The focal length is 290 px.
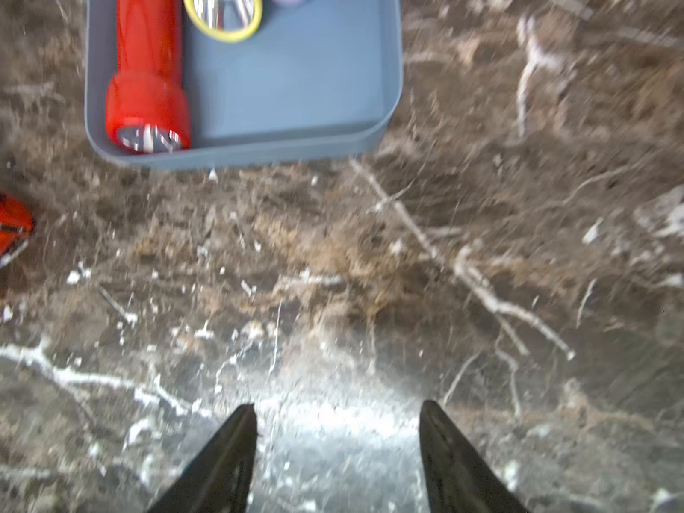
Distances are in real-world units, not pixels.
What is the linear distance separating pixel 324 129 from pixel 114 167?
0.161 metres

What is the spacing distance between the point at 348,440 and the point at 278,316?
86mm

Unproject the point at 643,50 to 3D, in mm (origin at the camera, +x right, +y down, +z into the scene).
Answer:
(180, -115, 174)

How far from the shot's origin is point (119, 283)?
20.8 centimetres

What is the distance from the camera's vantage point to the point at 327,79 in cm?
19.3

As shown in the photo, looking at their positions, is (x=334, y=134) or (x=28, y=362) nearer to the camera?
(x=334, y=134)

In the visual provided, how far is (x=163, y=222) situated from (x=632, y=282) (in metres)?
0.302

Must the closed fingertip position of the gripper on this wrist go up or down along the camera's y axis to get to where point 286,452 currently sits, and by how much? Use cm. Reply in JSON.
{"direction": "down", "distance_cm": 6.9}

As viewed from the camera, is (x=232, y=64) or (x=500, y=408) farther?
(x=232, y=64)

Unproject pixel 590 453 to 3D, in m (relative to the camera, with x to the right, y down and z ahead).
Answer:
(0.143, 0.106, 0.168)

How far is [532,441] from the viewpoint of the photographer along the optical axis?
17.2 centimetres

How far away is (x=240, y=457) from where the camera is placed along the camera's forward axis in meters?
0.081

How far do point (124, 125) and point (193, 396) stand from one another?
0.542 feet

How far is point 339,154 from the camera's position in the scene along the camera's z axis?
0.182m

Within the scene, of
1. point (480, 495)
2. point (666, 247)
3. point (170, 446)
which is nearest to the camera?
point (480, 495)

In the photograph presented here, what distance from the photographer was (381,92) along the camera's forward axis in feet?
0.618

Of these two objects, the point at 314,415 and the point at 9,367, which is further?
the point at 9,367

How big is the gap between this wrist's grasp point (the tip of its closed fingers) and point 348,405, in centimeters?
9.8

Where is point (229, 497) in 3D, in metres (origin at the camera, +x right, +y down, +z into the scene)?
(-0.030, 0.060, 0.076)

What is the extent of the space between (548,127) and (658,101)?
0.200ft

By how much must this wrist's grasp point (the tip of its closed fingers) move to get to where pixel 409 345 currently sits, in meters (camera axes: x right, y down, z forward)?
(0.044, 0.002, 0.087)

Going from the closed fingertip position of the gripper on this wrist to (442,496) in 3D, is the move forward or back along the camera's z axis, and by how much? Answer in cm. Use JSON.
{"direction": "back", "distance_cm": 1.7}

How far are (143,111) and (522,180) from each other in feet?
0.745

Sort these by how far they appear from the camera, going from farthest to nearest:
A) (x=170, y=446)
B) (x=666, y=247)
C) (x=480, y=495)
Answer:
(x=170, y=446), (x=666, y=247), (x=480, y=495)

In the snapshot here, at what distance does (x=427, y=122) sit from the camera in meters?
0.187

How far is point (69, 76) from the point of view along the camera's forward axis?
0.723ft

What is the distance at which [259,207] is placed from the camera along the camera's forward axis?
0.197 metres
